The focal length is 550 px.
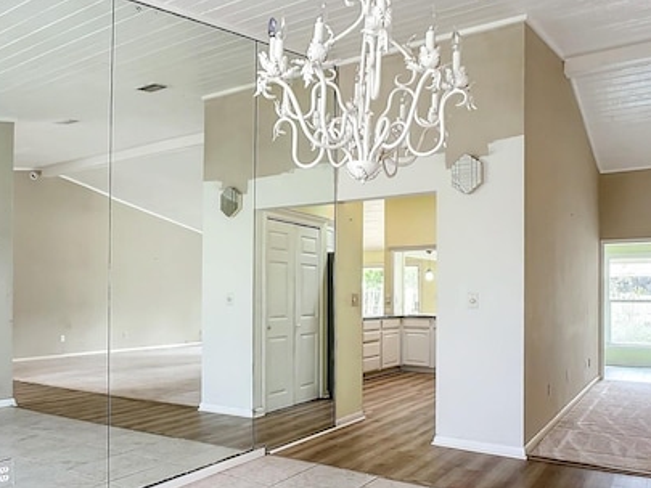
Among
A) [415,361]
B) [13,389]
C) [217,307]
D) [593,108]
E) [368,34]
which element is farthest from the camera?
[415,361]

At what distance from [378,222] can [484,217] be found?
19.8ft

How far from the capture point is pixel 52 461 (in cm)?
343

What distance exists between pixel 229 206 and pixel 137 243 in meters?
0.89

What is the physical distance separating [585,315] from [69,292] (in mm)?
6022

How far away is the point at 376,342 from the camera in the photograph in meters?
8.66

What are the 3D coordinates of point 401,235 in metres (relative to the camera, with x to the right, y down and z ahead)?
(1.39, -0.14, 9.92)

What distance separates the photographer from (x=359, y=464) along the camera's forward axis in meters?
3.98

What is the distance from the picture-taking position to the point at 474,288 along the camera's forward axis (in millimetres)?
4364

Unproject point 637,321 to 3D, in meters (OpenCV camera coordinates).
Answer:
(6.02, 1.50, 10.06)

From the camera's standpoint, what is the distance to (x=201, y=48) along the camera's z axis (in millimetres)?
4502

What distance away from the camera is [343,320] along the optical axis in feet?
17.6

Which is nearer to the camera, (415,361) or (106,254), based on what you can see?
(106,254)

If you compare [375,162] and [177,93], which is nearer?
[375,162]

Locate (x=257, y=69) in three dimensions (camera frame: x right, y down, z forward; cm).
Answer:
(-55, -145, 480)

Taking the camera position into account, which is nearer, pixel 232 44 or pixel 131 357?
pixel 131 357

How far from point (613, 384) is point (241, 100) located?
253 inches

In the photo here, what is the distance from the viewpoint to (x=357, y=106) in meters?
2.48

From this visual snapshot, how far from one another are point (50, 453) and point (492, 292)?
329cm

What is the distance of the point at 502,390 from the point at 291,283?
2.32 m

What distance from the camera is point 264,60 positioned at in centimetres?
232

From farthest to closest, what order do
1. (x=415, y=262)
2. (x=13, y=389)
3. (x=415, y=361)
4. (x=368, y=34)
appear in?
(x=415, y=262), (x=415, y=361), (x=13, y=389), (x=368, y=34)

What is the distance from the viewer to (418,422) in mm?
5256
